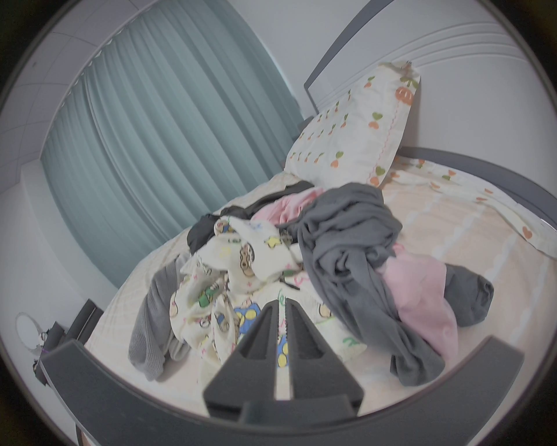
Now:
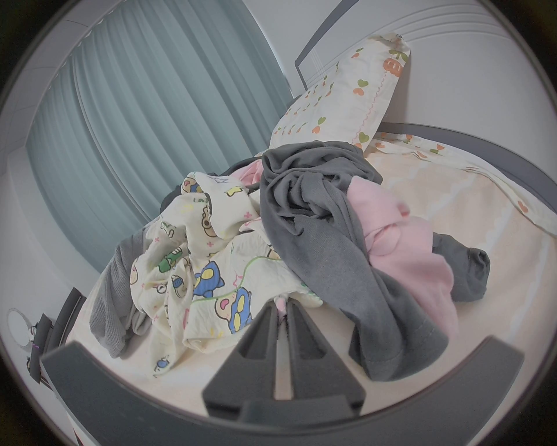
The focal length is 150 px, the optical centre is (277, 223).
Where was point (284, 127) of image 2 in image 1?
[299, 153]
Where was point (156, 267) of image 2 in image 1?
[196, 303]
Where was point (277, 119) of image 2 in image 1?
[290, 141]
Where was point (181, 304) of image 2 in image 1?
[227, 339]
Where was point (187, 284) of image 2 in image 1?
[228, 319]
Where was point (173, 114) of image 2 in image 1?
[189, 137]
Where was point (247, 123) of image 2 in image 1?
[261, 145]
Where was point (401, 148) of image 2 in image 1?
[415, 178]
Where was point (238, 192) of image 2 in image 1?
[278, 244]
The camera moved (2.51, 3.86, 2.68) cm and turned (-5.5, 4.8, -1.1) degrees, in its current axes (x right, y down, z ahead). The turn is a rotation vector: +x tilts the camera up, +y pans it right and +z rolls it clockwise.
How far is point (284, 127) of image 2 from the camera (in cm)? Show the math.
In image 1: (299, 153)
Lens distortion: too large to triangulate
Estimated depth ≈ 57.8 cm
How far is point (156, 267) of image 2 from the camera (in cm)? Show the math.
In image 1: (196, 303)
Lens distortion: too large to triangulate
Estimated depth ≈ 16.3 cm
